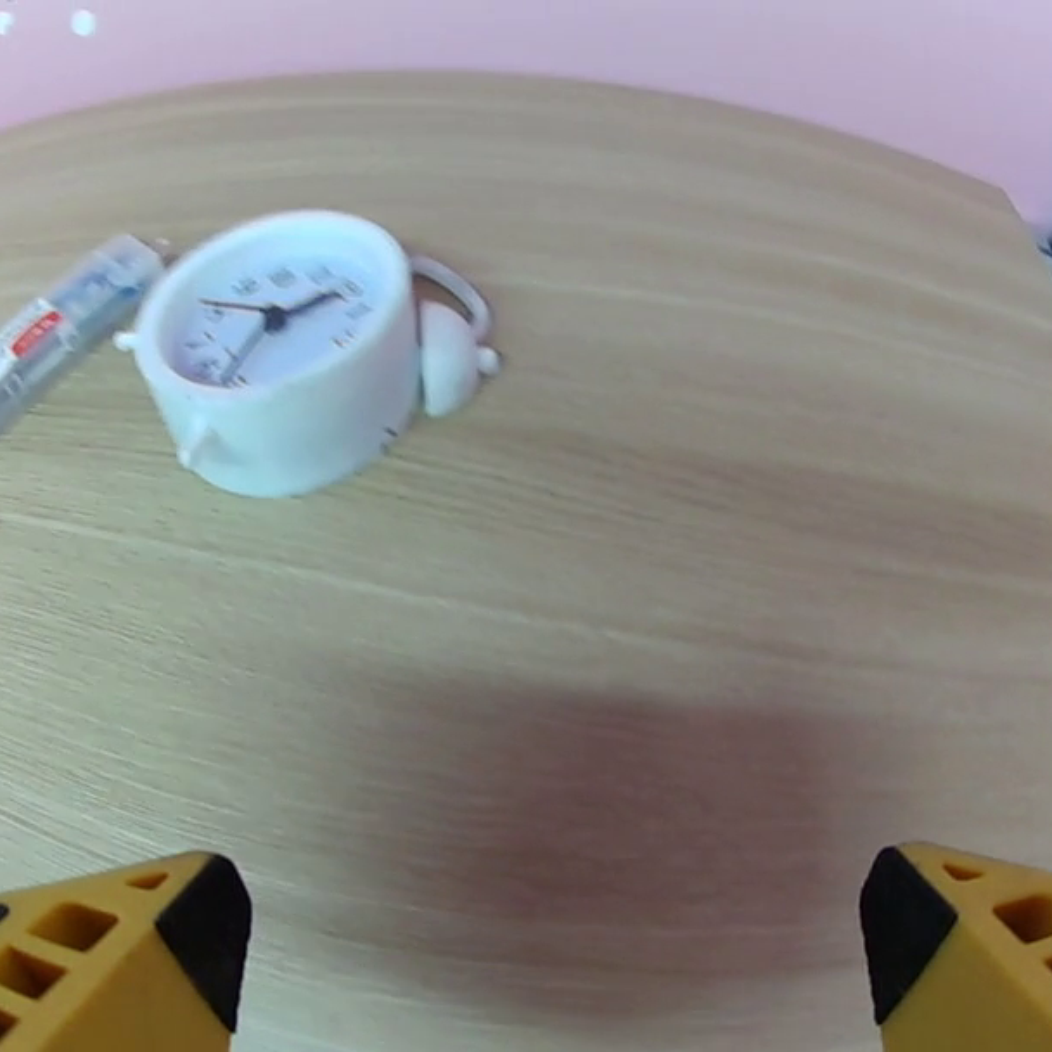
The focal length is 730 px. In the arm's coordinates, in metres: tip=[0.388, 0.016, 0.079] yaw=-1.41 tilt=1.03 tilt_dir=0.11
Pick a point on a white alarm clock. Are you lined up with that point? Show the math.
White alarm clock: pixel (284, 348)
Spot straight below the gripper: (534, 923)
Gap right in the picture ≈ -0.074 m
Gap up in the picture ≈ 0.145 m
Picture right, in the arm's axes = (cos(yaw), sin(yaw)) = (cos(-1.41), sin(-1.41)) = (0.160, -0.987)
Picture up, in the arm's axes = (-sin(yaw), cos(yaw)) = (0.987, 0.160)
Move = gap right × picture right + gap up × picture up = -0.074 × (0.160, -0.987) + 0.145 × (0.987, 0.160) = (0.131, 0.096) m
Target = tip + move = (0.388, 0.016) + (0.131, 0.096) = (0.519, 0.112) m
Length of the move = √(0.131² + 0.096²) = 0.162 m
Lined up (within 0.02 m)? 0.162 ≥ 0.02, so no
